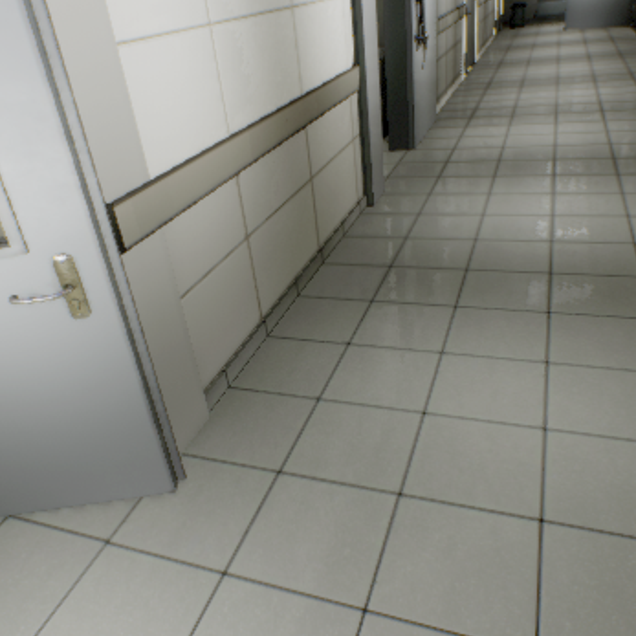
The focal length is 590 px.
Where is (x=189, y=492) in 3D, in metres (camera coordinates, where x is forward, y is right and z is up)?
(2.35, -0.53, -0.71)

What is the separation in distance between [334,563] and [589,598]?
2.61 feet

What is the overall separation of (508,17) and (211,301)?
17.5 metres

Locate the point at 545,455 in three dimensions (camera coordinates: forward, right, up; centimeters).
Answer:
(234, 89, -55)

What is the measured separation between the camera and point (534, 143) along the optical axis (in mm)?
6267

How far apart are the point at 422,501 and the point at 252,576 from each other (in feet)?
2.24

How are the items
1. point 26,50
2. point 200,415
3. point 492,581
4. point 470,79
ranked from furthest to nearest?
1. point 470,79
2. point 200,415
3. point 492,581
4. point 26,50

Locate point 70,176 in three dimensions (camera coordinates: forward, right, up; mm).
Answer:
(1693, -725, 409)

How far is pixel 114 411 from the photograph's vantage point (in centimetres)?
210

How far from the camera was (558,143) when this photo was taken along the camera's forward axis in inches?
243

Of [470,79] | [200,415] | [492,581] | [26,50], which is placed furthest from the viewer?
[470,79]

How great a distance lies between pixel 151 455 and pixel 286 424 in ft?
2.21

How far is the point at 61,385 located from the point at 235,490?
794 mm

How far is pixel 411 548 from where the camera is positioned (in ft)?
6.61

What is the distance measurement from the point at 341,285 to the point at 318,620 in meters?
2.35

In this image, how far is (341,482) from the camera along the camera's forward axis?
232 centimetres

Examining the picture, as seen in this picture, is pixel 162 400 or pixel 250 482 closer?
pixel 162 400

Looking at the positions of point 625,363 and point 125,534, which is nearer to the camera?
point 125,534

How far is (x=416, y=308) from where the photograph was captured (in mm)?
3475

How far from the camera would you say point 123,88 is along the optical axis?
2.04 meters

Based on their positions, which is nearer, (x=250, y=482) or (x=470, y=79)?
(x=250, y=482)

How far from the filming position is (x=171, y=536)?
2.16 metres

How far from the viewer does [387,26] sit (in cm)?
605
